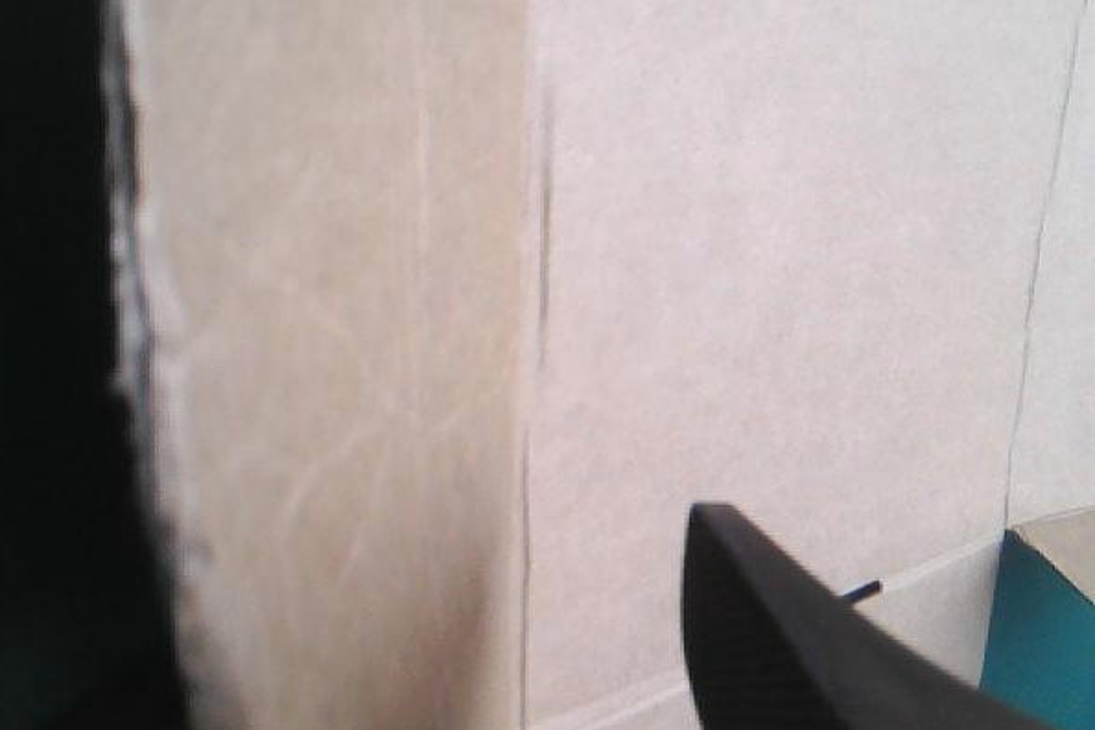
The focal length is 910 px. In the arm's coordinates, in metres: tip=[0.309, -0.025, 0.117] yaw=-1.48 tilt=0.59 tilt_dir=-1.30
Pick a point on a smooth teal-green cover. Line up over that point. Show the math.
Smooth teal-green cover: pixel (1040, 651)
Where the gripper would land: (381, 482)
Gap right in the picture ≈ 0.202 m
Gap up in the picture ≈ -0.103 m
Picture right, in the arm's axes = (cos(yaw), sin(yaw)) = (cos(-1.48), sin(-1.48)) = (0.091, -0.996)
Picture up, in the arm's axes = (-sin(yaw), cos(yaw)) = (0.996, 0.091)
Move = gap right * picture right + gap up * picture up = 0.202 * (0.091, -0.996) + (-0.103) * (0.996, 0.091) = (-0.084, -0.211) m
Target = tip + move = (0.309, -0.025) + (-0.084, -0.211) = (0.225, -0.236) m
Length of the move = sqrt((-0.084)^2 + (-0.211)^2) = 0.227 m
Lined up already (within 0.02 m)? 0.227 >= 0.02, so no
